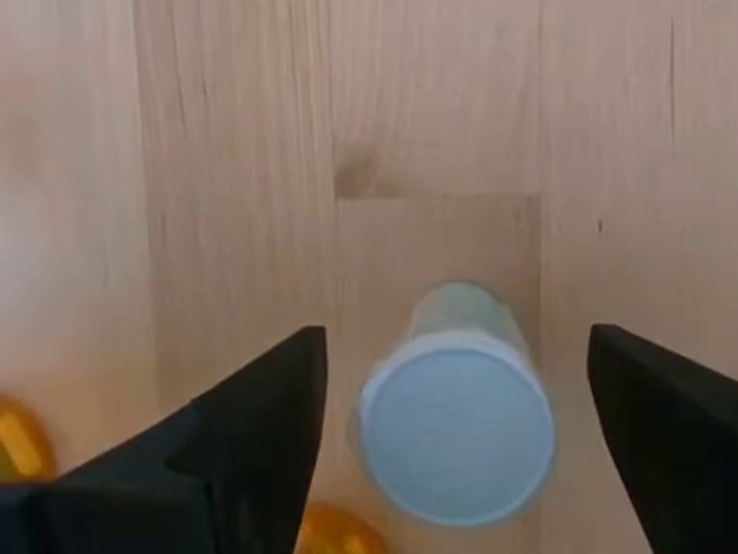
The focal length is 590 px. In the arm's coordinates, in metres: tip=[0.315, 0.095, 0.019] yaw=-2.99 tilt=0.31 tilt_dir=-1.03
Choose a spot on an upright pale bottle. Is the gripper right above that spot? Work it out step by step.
Upright pale bottle: pixel (455, 417)
Where the gripper would land: (470, 352)
Offset right in the image ≈ -0.001 m
Offset up in the image ≈ 0.000 m
Image right, in the arm's axes = (cos(yaw), sin(yaw)) = (cos(-2.99), sin(-2.99)) = (-0.989, -0.151)
Image up, in the arm's axes = (-sin(yaw), cos(yaw)) = (0.151, -0.989)
Move = offset right × image right + offset up × image up = -0.001 × (-0.989, -0.151) + 0.000 × (0.151, -0.989) = (0.001, 0.000) m
New position = tip + move = (0.315, 0.095) + (0.001, 0.000) = (0.316, 0.095) m
Length of the move = √(0.001² + 0.000²) = 0.001 m
Lined up (within 0.02 m)? 0.001 < 0.02, so yes
